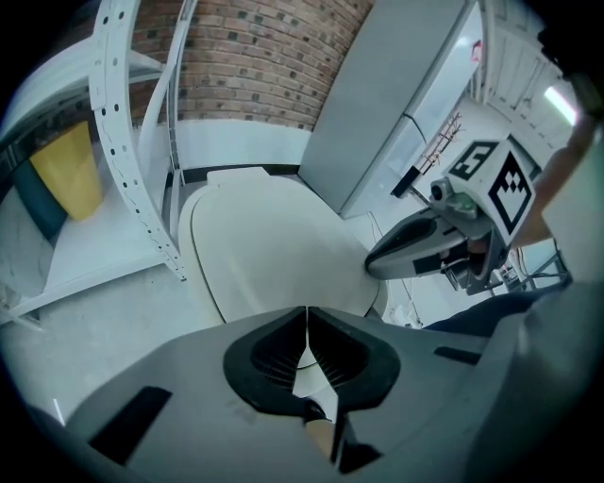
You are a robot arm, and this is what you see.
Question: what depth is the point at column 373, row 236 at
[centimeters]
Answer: 92.9 cm

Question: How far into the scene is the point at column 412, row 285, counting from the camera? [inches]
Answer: 29.6 in

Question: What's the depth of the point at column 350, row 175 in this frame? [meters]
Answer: 0.744 m

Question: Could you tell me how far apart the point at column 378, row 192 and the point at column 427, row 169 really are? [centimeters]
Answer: 232.4 cm

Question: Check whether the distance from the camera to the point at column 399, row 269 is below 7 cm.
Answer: No

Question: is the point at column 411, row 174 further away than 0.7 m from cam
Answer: Yes

